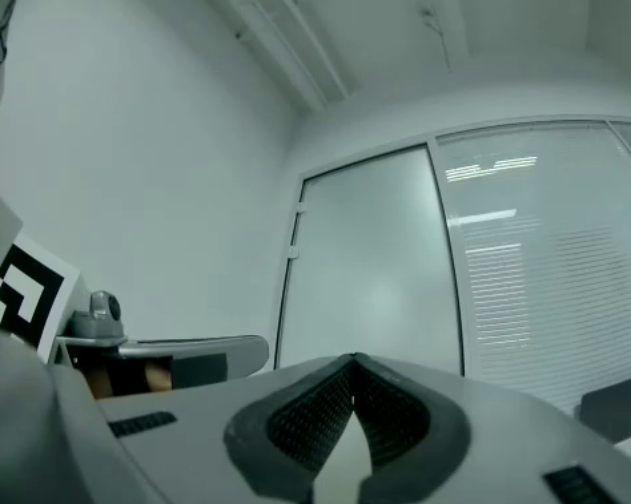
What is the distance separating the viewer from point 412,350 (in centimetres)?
67.7

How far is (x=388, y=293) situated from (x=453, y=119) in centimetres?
116.3

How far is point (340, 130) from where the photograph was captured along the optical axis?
1497 millimetres

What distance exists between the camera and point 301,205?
1387mm

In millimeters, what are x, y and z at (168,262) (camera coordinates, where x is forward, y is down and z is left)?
(912, 49, 724)

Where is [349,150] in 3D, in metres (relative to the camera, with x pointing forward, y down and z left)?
(1.316, -0.715, -0.219)

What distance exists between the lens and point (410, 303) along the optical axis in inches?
29.57

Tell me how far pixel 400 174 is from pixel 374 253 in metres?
0.495

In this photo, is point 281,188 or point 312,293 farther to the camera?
point 281,188

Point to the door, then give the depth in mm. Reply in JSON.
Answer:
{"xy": [364, 270], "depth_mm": 936}

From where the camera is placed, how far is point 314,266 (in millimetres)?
1119

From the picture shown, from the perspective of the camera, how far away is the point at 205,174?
1137 mm

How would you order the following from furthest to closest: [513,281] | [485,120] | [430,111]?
[430,111] → [485,120] → [513,281]

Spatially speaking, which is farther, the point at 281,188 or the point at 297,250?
the point at 281,188

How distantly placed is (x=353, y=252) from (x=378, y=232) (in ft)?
0.540

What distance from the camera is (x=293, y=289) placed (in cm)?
114.2

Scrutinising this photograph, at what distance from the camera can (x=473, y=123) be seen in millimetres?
838

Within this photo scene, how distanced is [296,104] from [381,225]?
1.876 metres
